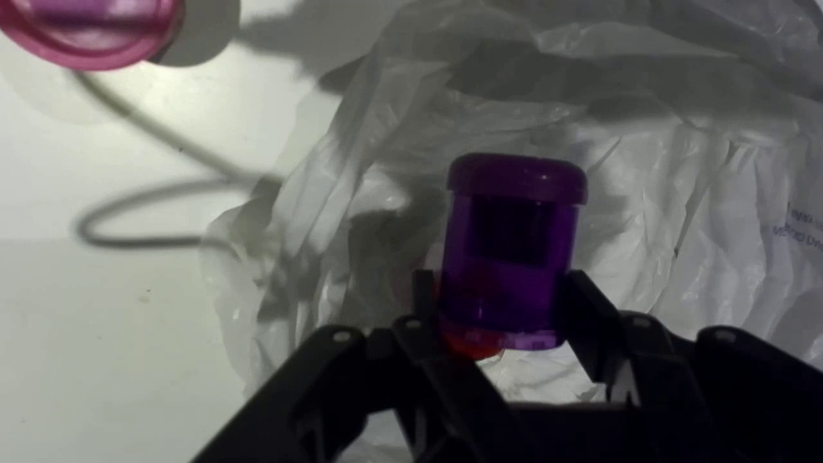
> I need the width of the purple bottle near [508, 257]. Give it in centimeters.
Maybe 4.0 centimeters.
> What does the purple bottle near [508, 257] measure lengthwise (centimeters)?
Estimated 5.8 centimeters.
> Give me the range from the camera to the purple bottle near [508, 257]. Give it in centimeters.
I'd say 14.4 centimeters.
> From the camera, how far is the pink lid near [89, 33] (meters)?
Estimated at 0.134 meters.
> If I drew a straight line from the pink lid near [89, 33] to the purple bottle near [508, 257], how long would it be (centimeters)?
It's about 13.7 centimeters.
